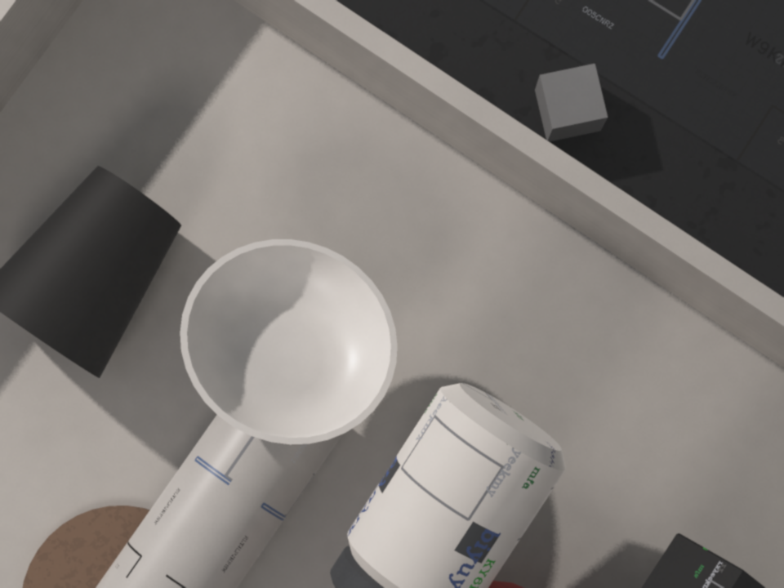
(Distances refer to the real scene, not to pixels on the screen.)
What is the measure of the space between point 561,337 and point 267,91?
190 millimetres

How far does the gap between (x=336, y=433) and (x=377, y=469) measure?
0.289ft

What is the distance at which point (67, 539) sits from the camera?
0.770 m

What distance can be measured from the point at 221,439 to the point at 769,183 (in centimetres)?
29.9

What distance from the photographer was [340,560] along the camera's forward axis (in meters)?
0.688

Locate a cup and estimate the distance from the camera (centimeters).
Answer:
(87, 269), 72.8 centimeters

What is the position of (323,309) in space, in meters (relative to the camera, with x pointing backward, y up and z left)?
(-0.738, -0.007, 0.031)

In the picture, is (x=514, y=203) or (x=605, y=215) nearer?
(x=605, y=215)

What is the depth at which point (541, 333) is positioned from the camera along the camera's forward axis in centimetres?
78.8

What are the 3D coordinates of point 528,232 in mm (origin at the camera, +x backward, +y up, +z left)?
(-795, 30, -67)

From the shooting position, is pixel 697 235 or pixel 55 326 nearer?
pixel 55 326

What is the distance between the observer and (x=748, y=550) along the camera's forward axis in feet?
2.536

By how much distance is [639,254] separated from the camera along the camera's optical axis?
0.762m

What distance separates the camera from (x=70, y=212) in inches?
29.08

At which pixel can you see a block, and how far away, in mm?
[571,102], 779 mm

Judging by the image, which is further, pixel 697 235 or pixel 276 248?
pixel 697 235

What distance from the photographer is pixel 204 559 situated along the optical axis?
2.354 feet

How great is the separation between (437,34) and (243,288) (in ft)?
0.580

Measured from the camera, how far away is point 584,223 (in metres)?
0.774
